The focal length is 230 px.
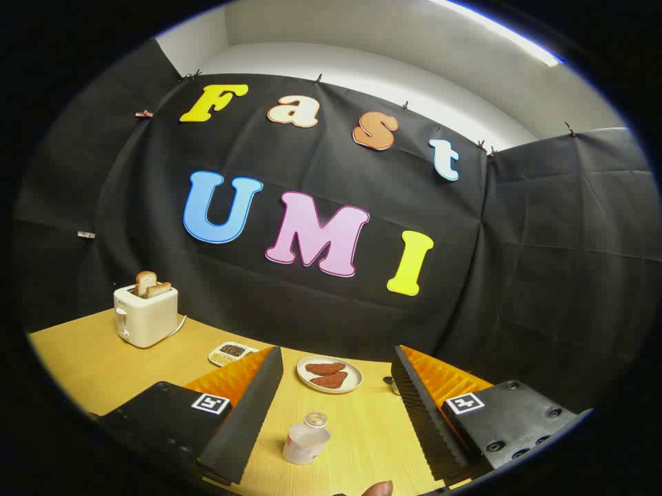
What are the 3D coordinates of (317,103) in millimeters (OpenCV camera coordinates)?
(-72, -762, 836)

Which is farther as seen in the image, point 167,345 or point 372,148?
point 372,148

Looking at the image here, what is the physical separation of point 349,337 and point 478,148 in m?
1.345

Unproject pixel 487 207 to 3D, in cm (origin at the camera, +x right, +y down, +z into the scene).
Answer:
(81.1, -25.4, 96.4)

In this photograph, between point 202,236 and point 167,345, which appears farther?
point 202,236

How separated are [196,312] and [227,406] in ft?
2.967

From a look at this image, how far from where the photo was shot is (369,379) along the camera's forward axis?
0.574 metres

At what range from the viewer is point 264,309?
80.7cm

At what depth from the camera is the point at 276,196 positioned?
81.7 centimetres

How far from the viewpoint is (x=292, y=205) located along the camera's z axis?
823mm

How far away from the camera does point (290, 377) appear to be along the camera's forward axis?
488mm

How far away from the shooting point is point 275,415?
12.64 inches

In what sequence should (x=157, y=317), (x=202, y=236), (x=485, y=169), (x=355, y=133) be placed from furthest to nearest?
1. (x=485, y=169)
2. (x=355, y=133)
3. (x=202, y=236)
4. (x=157, y=317)

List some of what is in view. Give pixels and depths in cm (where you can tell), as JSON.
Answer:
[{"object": "bottle", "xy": [306, 438]}, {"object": "small dish", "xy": [229, 354], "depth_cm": 51.6}, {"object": "toaster", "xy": [145, 315]}, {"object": "plate", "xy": [329, 373], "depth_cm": 53.4}]

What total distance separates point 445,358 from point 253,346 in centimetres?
87.5

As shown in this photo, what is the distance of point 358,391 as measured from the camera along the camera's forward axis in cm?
48.1

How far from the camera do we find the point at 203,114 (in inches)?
29.88

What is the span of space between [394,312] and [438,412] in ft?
2.833
